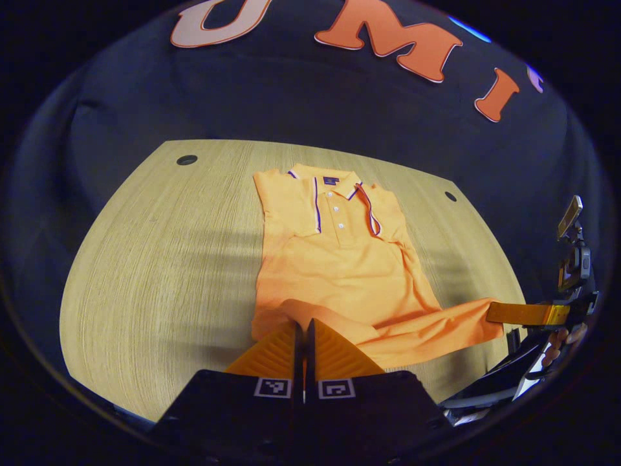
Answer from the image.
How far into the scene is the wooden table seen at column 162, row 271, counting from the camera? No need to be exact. Estimated at 0.24 metres.
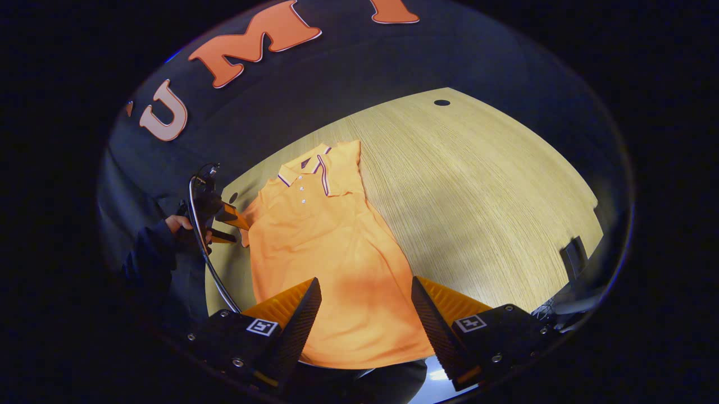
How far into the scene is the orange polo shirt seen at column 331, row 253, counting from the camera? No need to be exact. Estimated at 0.29 metres.
